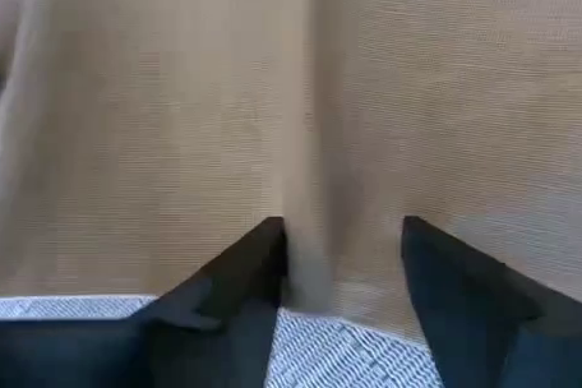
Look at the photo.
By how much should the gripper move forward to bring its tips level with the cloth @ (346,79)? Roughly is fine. approximately 2cm
